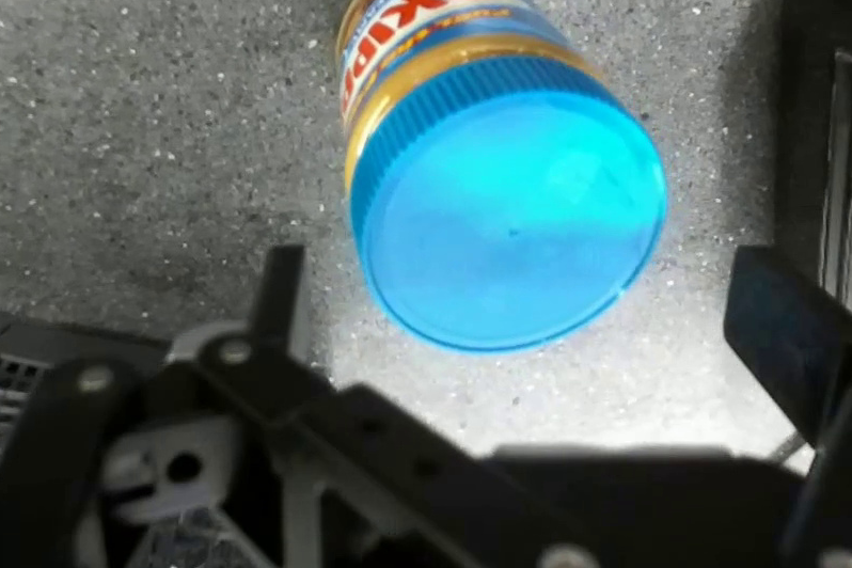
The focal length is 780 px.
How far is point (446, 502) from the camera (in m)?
0.079
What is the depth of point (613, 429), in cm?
38.8
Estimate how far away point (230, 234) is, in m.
0.320
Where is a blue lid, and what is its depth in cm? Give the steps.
Location: (506, 180)
Opposite edges: (392, 316), (612, 96)
Apparent size = √((612 − 392)² + (316 − 96)²) = 311 px
Physical size ≈ 6.8 cm
Distance = focal length × physical size ÷ apparent size = 780 × 6.8 ÷ 311 = 17.1 cm
